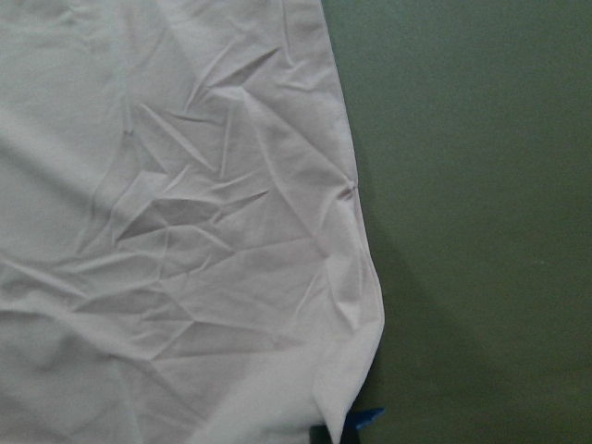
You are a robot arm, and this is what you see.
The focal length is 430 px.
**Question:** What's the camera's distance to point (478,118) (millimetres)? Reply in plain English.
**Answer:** Roughly 205 mm.

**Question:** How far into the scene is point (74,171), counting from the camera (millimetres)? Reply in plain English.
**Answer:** That's 230 mm.

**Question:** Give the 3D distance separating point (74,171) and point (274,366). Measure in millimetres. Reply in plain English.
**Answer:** About 148 mm, straight-line.

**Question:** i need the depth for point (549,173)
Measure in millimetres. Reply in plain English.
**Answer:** I'd say 200 mm.

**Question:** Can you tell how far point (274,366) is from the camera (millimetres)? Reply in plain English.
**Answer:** Estimated at 212 mm.

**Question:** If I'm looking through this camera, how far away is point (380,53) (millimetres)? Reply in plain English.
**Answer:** Looks like 213 mm.

